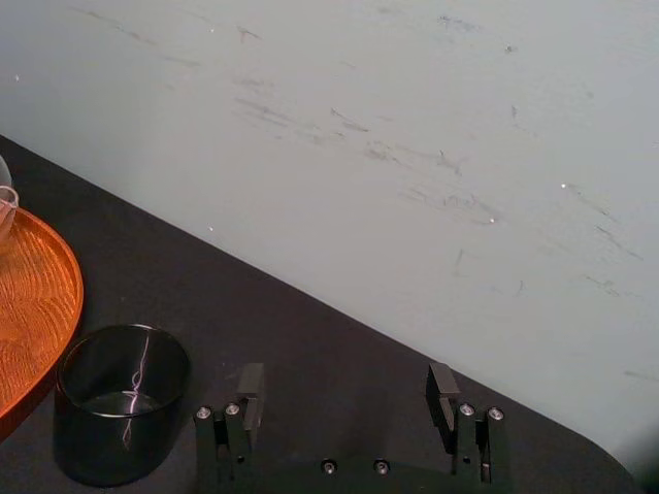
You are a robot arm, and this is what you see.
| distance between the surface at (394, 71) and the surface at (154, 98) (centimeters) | 25.8 |
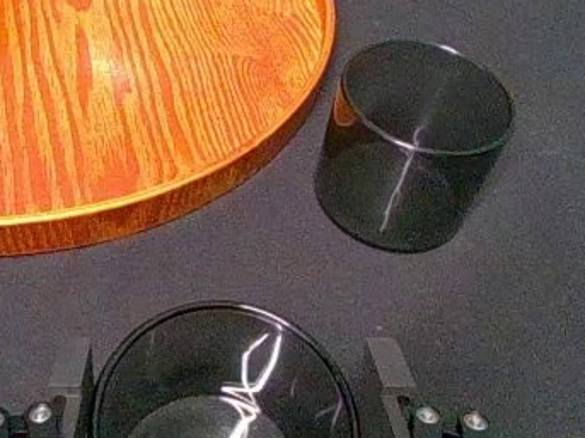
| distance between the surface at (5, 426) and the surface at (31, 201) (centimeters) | 13.3 |
